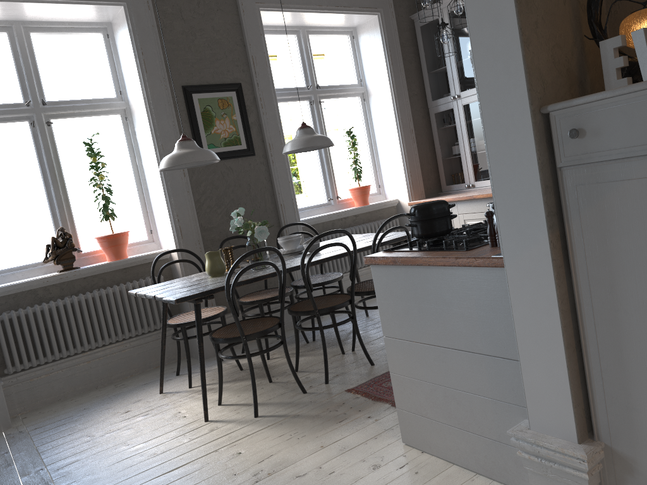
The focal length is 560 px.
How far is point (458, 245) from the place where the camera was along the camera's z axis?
221 cm

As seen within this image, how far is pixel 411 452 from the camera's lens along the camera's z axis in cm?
239

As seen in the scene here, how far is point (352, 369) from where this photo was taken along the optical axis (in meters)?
3.58

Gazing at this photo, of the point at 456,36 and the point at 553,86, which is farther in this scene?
the point at 456,36

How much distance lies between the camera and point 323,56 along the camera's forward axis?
10.0 m

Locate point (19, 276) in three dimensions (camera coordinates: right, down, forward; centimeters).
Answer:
(-239, 25, 407)

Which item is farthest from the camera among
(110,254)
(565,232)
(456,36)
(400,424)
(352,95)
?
(352,95)

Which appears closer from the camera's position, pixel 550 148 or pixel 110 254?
pixel 550 148

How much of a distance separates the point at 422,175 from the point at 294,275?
74.7 inches

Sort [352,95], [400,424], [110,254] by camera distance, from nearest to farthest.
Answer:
[400,424] < [110,254] < [352,95]

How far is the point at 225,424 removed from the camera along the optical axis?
306cm

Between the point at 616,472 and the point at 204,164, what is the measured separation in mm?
2923

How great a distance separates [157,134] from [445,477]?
3.30m

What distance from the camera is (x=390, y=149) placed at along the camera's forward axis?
5.90 metres

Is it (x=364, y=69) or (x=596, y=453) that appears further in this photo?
(x=364, y=69)

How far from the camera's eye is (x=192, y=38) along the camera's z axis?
449 centimetres

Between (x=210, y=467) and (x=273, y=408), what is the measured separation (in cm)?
62

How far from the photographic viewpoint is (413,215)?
7.68 feet

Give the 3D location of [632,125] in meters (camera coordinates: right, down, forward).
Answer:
(0.71, -0.29, 1.40)

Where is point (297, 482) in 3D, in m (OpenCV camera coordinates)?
(-0.21, 0.99, 2.31)

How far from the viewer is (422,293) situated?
2167 mm

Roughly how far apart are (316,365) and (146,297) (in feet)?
3.89

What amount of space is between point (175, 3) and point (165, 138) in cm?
109
